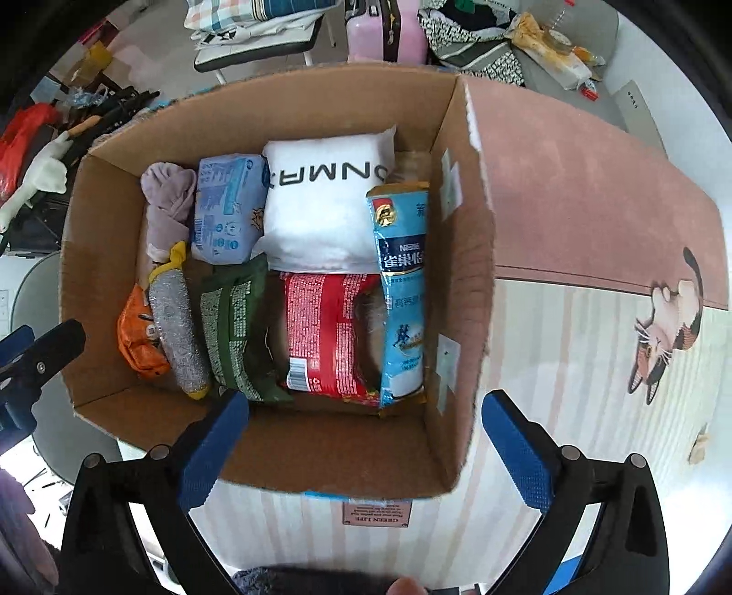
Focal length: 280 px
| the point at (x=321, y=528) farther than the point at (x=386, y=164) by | 7.6 cm |
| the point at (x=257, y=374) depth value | 20.1 cm |
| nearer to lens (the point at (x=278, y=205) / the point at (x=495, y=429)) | The point at (x=495, y=429) |
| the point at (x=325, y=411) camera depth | 23.6 cm |
